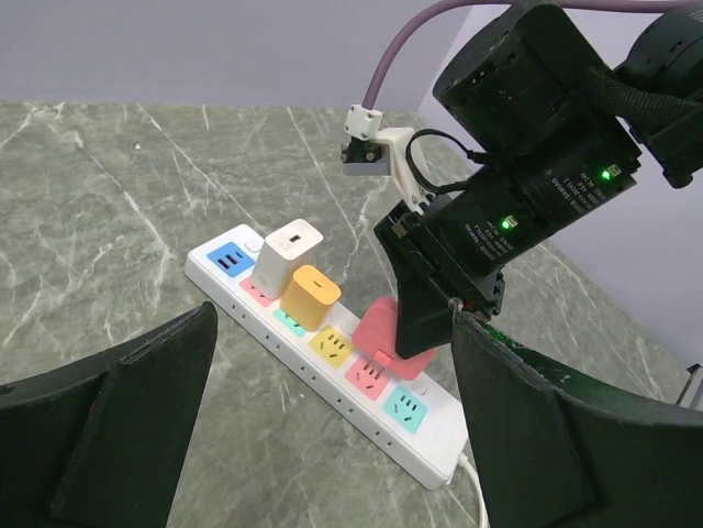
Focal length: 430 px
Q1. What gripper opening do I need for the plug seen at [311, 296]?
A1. ~41 mm

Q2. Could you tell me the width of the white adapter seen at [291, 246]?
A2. ~36 mm

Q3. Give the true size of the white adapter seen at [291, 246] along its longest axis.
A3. ~76 mm

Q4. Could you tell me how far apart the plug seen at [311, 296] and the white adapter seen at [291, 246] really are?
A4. ~46 mm

